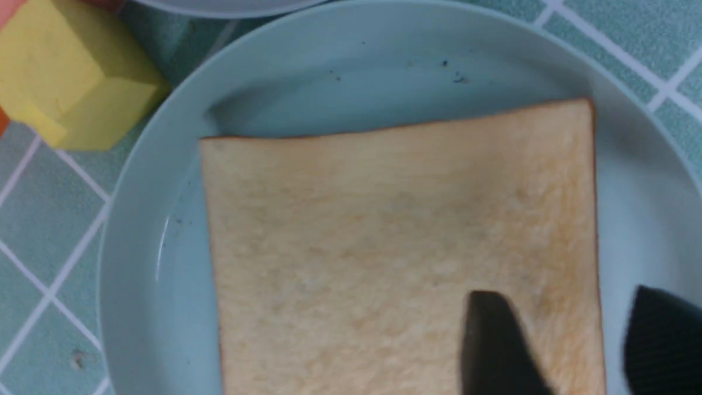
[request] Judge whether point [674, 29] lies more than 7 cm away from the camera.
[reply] yes
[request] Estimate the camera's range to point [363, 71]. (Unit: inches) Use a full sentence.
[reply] Point [363, 71] lies at roughly 6.7 in from the camera.
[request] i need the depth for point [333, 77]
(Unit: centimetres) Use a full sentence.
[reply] In camera coordinates, point [333, 77] has a depth of 17.3 cm.
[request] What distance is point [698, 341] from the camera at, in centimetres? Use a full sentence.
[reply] From the lens, point [698, 341] is about 9.5 cm away.
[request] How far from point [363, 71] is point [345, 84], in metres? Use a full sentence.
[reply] The actual distance between point [345, 84] and point [363, 71] is close to 0.008 m.
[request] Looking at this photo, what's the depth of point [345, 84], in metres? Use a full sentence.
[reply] The range from the camera to point [345, 84] is 0.173 m.
